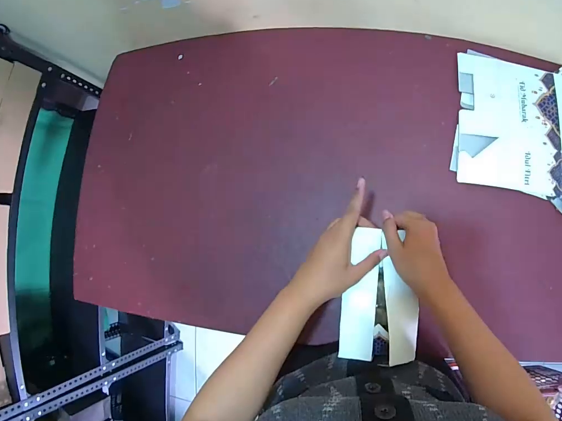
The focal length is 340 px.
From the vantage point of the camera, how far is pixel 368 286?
0.440m

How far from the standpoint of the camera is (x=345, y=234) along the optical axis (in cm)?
42.5

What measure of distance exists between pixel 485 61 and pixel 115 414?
7.103 feet

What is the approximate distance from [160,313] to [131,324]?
2.962 ft

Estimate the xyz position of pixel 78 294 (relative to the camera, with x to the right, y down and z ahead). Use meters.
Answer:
(-0.525, 0.184, 0.739)

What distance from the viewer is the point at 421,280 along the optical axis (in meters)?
0.390

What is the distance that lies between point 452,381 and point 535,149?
0.451 meters

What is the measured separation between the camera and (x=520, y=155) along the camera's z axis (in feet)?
1.670

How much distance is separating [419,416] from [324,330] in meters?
0.342

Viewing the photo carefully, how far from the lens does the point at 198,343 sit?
56.86 inches

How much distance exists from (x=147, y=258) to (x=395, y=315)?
52.0 cm

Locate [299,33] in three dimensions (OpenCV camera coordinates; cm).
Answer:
(2.3, -38.3, 66.4)

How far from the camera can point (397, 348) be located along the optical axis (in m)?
0.400

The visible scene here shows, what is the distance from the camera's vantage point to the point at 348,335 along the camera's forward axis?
436 mm

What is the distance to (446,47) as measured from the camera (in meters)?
0.578

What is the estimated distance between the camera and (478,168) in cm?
53.6

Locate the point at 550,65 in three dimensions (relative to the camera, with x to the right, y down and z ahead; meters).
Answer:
(0.546, -0.348, 0.514)
